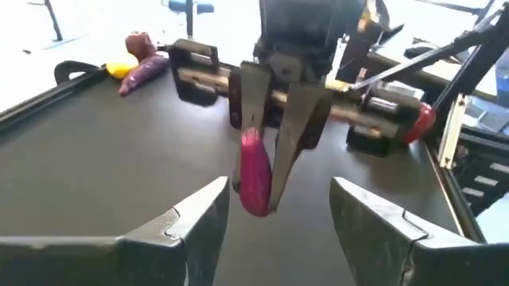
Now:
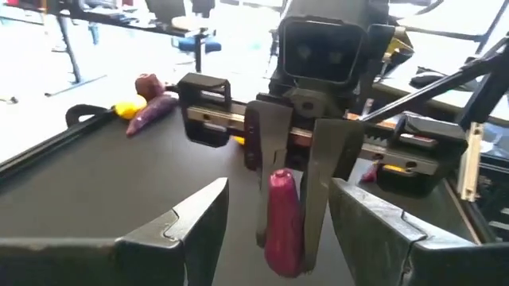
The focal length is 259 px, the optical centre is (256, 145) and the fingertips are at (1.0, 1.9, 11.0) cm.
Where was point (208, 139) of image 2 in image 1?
[198, 99]
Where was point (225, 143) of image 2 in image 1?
[213, 103]
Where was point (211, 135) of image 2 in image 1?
[200, 95]
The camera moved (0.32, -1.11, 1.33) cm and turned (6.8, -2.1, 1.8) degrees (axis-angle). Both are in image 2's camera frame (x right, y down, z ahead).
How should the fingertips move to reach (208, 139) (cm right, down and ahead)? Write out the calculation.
Match in image 1: (198, 99)
Lens distortion: small
Without the rotation = (198, 99) rotated by (-6.8, 2.1, -1.8) degrees = (208, 132)
Parallax in y = 132 − 139 = -7 px, too small to triangulate
Depth ≈ 19.5 cm
Right of the camera = (x − centre x) × depth ÷ focal length = (208 − 256) × 19.5 ÷ 259 = -3.6 cm
Down from the camera = (y − centre y) × depth ÷ focal length = (139 − 145) × 19.5 ÷ 259 = -0.5 cm
Offset = (right, down, depth) − fingertips = (-3.6, -0.5, 19.5) − (1.0, 1.9, 11.0) = (-4.6, -2.4, 8.5) cm
If I closed now, would that point be between the fingertips? no
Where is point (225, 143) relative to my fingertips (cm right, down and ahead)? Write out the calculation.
Match in image 1: (213, 103)
Lens distortion: small
Without the rotation = (213, 103) rotated by (-6.8, 2.1, -1.8) degrees = (222, 135)
Parallax in y = 135 − 143 = -8 px, too small to triangulate
Depth ≈ 19.4 cm
Right of the camera = (x − centre x) × depth ÷ focal length = (225 − 256) × 19.4 ÷ 259 = -2.3 cm
Down from the camera = (y − centre y) × depth ÷ focal length = (143 − 145) × 19.4 ÷ 259 = -0.1 cm
Offset = (right, down, depth) − fingertips = (-2.3, -0.1, 19.4) − (1.0, 1.9, 11.0) = (-3.3, -2.0, 8.4) cm
If I closed now, would that point be between the fingertips? no
